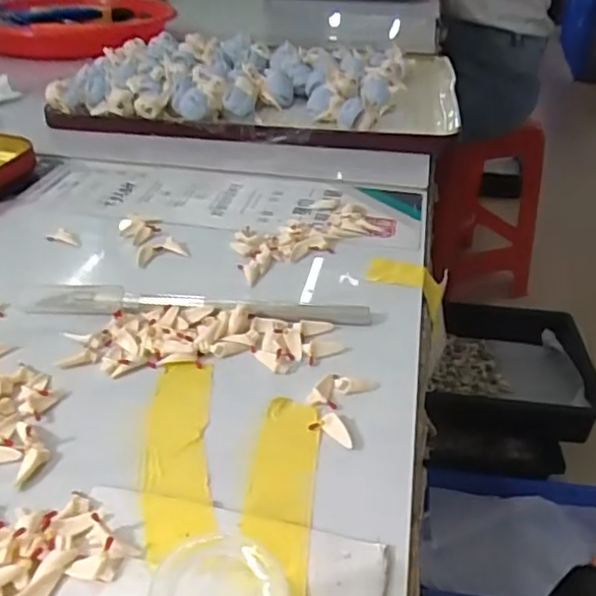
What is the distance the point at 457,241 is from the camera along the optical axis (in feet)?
5.23

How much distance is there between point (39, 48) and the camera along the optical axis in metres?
0.61

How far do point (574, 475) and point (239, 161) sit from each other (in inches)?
35.93

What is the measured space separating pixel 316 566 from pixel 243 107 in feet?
1.15

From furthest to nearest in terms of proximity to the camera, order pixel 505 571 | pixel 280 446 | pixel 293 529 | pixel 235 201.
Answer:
pixel 505 571, pixel 235 201, pixel 280 446, pixel 293 529

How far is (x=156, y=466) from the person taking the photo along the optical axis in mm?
197

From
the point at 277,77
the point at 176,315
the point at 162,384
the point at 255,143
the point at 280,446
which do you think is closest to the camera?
the point at 280,446

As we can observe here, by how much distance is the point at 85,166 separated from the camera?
1.306ft

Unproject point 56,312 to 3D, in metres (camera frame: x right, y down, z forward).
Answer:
(-0.101, 0.006, 0.262)

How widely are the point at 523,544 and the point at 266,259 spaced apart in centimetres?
89.2

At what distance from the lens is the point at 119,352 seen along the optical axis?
0.25 meters

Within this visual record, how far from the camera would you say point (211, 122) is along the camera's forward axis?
43.1cm

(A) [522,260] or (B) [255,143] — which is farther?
(A) [522,260]

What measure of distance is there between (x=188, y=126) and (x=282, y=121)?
0.243 ft

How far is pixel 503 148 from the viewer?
4.791 ft

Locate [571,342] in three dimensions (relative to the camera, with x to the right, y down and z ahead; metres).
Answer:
(0.554, 0.090, 1.266)

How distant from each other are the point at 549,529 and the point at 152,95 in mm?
950

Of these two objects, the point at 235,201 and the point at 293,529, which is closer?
the point at 293,529

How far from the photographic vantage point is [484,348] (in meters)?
1.30

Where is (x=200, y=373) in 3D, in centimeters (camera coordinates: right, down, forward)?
(-3.7, 2.8, 23.6)

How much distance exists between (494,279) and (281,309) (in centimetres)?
151.7

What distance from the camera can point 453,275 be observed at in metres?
1.65
